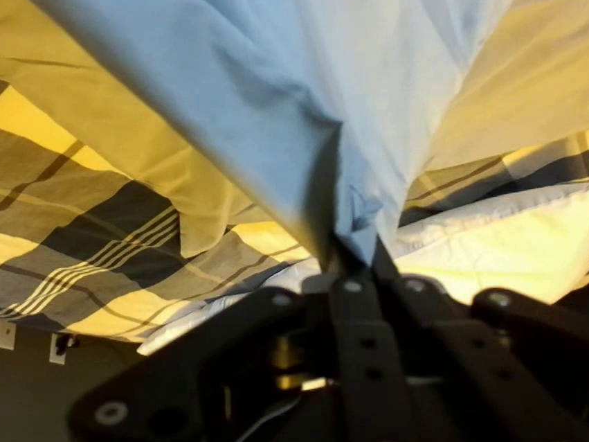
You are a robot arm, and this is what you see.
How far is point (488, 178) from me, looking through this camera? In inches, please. 23.8 inches
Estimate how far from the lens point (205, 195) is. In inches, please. 19.4 inches
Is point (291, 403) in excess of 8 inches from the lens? no
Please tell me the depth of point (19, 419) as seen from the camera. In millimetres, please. 1839 millimetres
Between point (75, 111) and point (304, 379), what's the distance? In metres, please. 0.345 metres
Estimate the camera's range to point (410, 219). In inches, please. 24.8 inches
